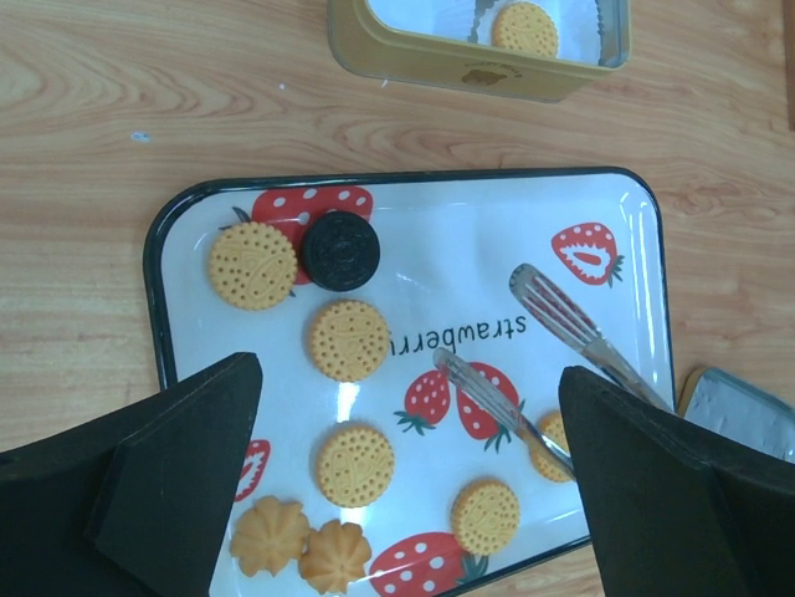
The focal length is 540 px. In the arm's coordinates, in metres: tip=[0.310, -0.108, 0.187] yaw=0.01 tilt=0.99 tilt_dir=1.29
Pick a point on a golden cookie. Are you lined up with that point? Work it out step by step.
Golden cookie: pixel (251, 251)
Going straight down, the gripper lands at: (289, 349)
Gap right in the picture ~ -0.024 m
Gap up in the picture ~ 0.052 m
Picture right, in the arm's axes = (cos(yaw), sin(yaw)) = (cos(0.01), sin(0.01)) = (1.000, 0.010)
Picture up, in the arm's axes = (-sin(yaw), cos(yaw)) = (-0.010, 1.000)
Move = gap right * picture right + gap up * picture up = -0.024 * (1.000, 0.010) + 0.052 * (-0.010, 1.000) = (-0.025, 0.052) m
Goal = tip + move = (0.310, -0.108) + (-0.025, 0.052) = (0.285, -0.056) m
Distance to move = sqrt((-0.025)**2 + 0.052**2) = 0.058 m
Lined up (within 0.02 m)? 0.058 >= 0.02, so no
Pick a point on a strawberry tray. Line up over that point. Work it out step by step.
Strawberry tray: pixel (463, 224)
Going straight down, the gripper lands at: (289, 349)
Gap right in the picture ~ 0.111 m
Gap up in the picture ~ 0.082 m
Picture right, in the arm's axes = (cos(yaw), sin(yaw)) = (cos(0.01), sin(0.01)) = (1.000, 0.010)
Picture up, in the arm's axes = (-sin(yaw), cos(yaw)) = (-0.010, 1.000)
Move = gap right * picture right + gap up * picture up = 0.111 * (1.000, 0.010) + 0.082 * (-0.010, 1.000) = (0.110, 0.083) m
Goal = tip + move = (0.310, -0.108) + (0.110, 0.083) = (0.420, -0.025) m
Distance to move = sqrt(0.110**2 + 0.083**2) = 0.138 m
Lined up to begin with (within 0.02 m)? 0.138 >= 0.02, so no
